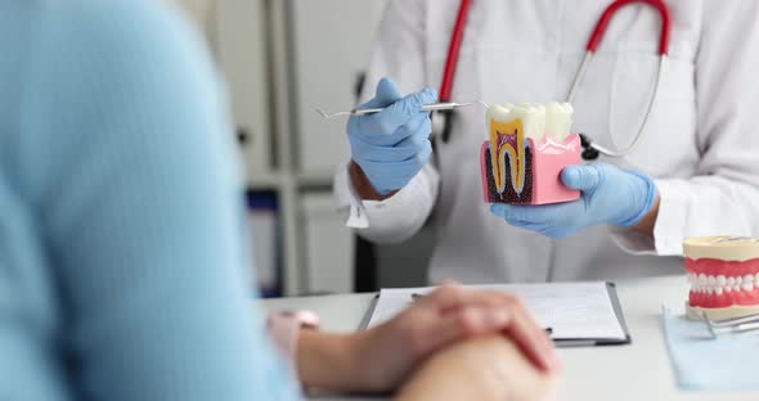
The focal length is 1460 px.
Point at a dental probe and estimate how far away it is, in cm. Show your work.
Position in the image: (422, 108)
Edges: (319, 113), (486, 103)
Span in the image = √((486 − 319)² + (113 − 103)²) = 167 px
Real span ≈ 17.7 cm
Depth = focal length × real span ÷ span in the image = 1460 × 17.7 ÷ 167 = 154.7 cm
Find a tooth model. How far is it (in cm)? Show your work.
Position in the image: (529, 153)
Edges: (512, 202), (548, 103)
Span in the image = √((548 − 512)² + (202 − 103)²) = 105 px
Real span ≈ 10.7 cm
Depth = focal length × real span ÷ span in the image = 1460 × 10.7 ÷ 105 = 148.8 cm
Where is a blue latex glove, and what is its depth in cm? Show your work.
Position in the image: (592, 203)
Edges: (494, 213), (655, 187)
Span in the image = √((655 − 494)² + (213 − 187)²) = 163 px
Real span ≈ 17.2 cm
Depth = focal length × real span ÷ span in the image = 1460 × 17.2 ÷ 163 = 154.1 cm
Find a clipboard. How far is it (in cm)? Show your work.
Position in the image: (556, 341)
Edges: (363, 318), (628, 330)
Span in the image = √((628 − 363)² + (330 − 318)²) = 265 px
Real span ≈ 23.5 cm
Depth = focal length × real span ÷ span in the image = 1460 × 23.5 ÷ 265 = 129.5 cm
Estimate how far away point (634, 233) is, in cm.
162.5
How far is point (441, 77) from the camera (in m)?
1.772
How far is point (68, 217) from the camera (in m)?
0.878
